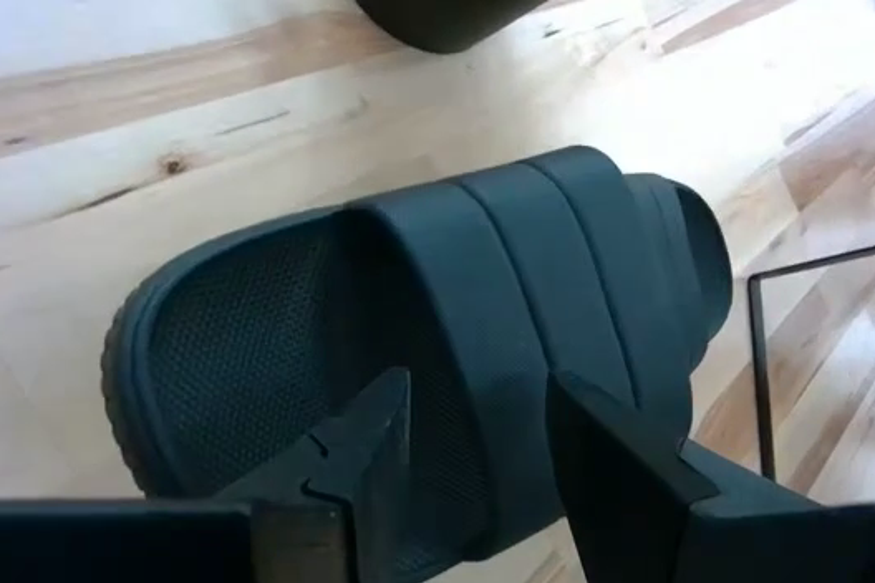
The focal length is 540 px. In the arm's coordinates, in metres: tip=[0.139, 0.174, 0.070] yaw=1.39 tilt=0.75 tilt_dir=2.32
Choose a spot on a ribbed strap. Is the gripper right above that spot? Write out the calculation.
Ribbed strap: pixel (476, 332)
Spot straight below the gripper: (477, 396)
Gap right in the picture ≈ -0.001 m
Gap up in the picture ≈ 0.013 m
Picture right, in the arm's axes = (cos(yaw), sin(yaw)) = (cos(1.39), sin(1.39)) = (0.180, 0.984)
Picture up, in the arm's axes = (-sin(yaw), cos(yaw)) = (-0.984, 0.180)
Move = gap right × picture right + gap up × picture up = -0.001 × (0.180, 0.984) + 0.013 × (-0.984, 0.180) = (-0.013, 0.001) m
New position = tip + move = (0.139, 0.174) + (-0.013, 0.001) = (0.126, 0.175) m
Distance to move = √((-0.013)² + 0.001²) = 0.013 m
Lined up (within 0.02 m)? 0.013 < 0.02, so yes
